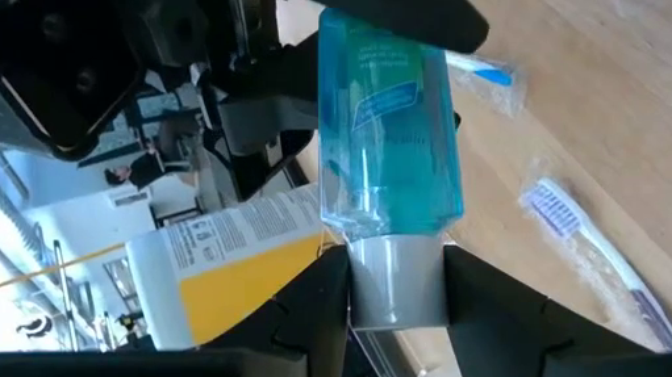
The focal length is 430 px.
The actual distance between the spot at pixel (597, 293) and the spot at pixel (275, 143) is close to 17.8cm.
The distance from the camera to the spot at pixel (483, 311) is 7.8cm.
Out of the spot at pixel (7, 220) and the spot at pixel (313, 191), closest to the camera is the spot at pixel (313, 191).
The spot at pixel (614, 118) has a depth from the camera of 18.0cm.
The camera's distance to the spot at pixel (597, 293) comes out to 21.1cm.
